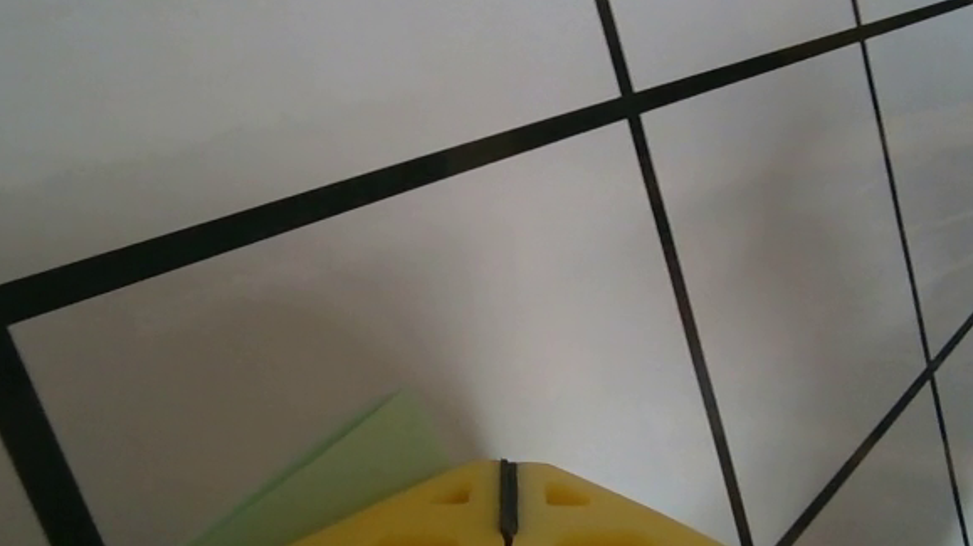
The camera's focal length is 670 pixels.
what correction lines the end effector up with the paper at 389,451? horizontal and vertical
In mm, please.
16 millimeters left, 9 millimeters up.
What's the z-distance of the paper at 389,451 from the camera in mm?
Roughly 88 millimeters.
